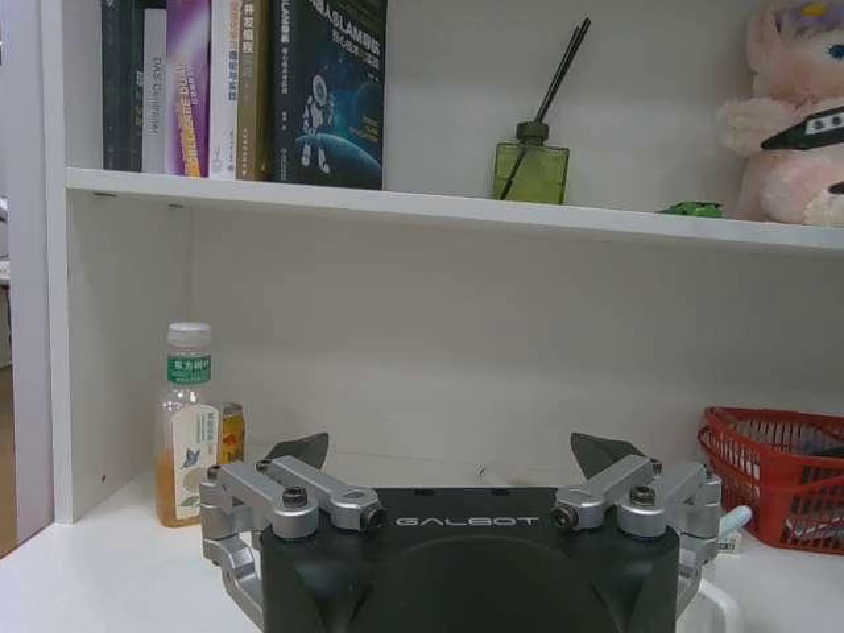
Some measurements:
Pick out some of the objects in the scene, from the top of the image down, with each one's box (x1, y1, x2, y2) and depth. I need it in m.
- book: [272, 0, 386, 189], 0.547 m
- book: [165, 0, 211, 177], 0.499 m
- book: [208, 0, 241, 179], 0.504 m
- book: [236, 0, 270, 181], 0.492 m
- book: [142, 0, 166, 173], 0.511 m
- book: [102, 0, 144, 171], 0.496 m
- pink plush toy: [720, 3, 844, 227], 0.572 m
- green reed diffuser bottle: [493, 121, 568, 204], 0.637 m
- plastic tea bottle: [156, 323, 219, 528], 0.506 m
- yellow can: [218, 402, 245, 464], 0.598 m
- red plastic basket: [698, 407, 844, 555], 0.556 m

